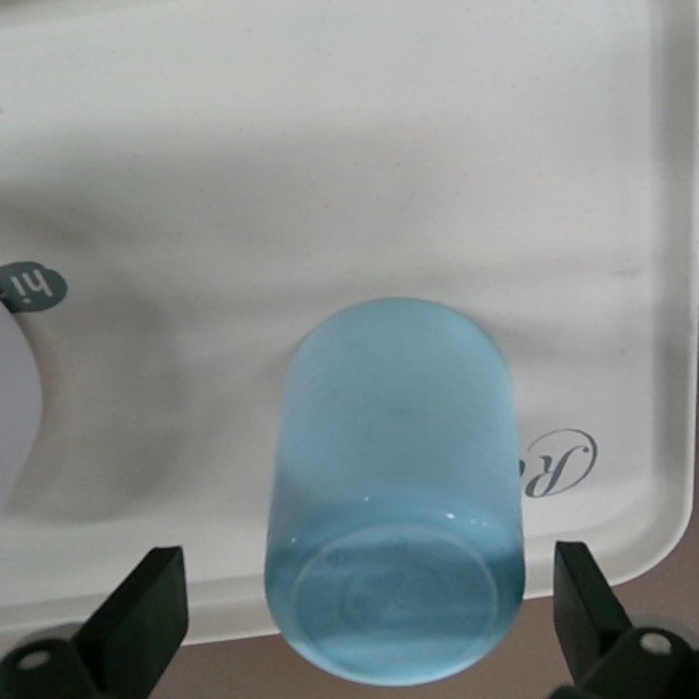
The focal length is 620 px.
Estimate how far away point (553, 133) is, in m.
0.17
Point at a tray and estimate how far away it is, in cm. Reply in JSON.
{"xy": [231, 138], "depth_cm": 17.1}
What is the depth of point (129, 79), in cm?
16.4
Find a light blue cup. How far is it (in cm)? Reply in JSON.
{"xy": [395, 563], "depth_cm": 12.3}
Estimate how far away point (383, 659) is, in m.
0.13
